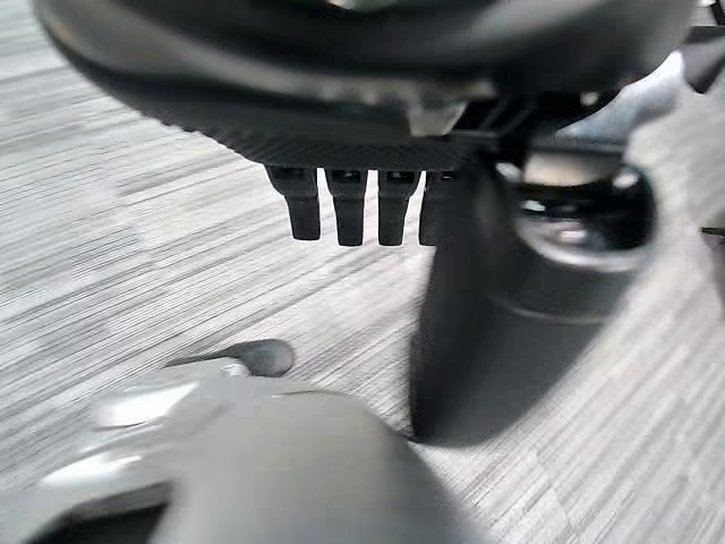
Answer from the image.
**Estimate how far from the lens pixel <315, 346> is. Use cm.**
60.0cm

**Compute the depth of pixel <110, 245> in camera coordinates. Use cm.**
52.8cm

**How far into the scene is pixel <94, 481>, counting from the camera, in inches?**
5.0in

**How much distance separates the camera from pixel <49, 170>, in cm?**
51.8cm

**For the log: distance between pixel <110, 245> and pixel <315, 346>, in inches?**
13.9in

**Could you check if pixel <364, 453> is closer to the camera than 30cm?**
yes

